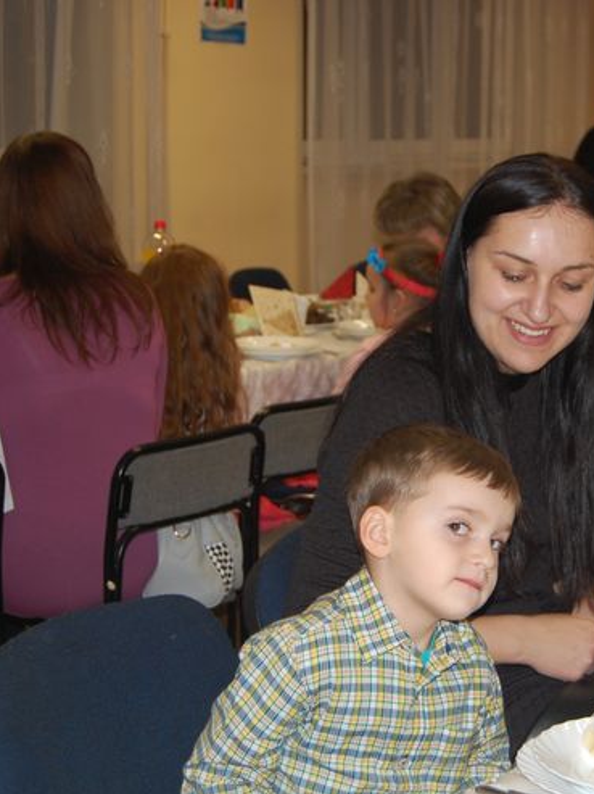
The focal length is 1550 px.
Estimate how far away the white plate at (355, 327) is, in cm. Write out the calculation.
Edge pixels: (332, 330), (375, 328)
Real span ≈ 14.4 cm
Span in pixels = sqrt((375 - 332)^2 + (330 - 328)^2) = 43 px
Depth = focal length * real span / span in pixels = 1550 * 14.4 / 43 = 519.1 cm
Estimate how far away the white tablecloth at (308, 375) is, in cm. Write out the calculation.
Edge pixels: (240, 376), (362, 342)
Real span ≈ 39.6 cm
Span in pixels = sqrt((362 - 240)^2 + (376 - 342)^2) = 127 px
Depth = focal length * real span / span in pixels = 1550 * 39.6 / 127 = 483.3 cm
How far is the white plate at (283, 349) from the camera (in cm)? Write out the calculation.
Edge pixels: (239, 347), (321, 348)
Real span ≈ 25.8 cm
Span in pixels = sqrt((321 - 239)^2 + (348 - 347)^2) = 82 px
Depth = focal length * real span / span in pixels = 1550 * 25.8 / 82 = 487.7 cm
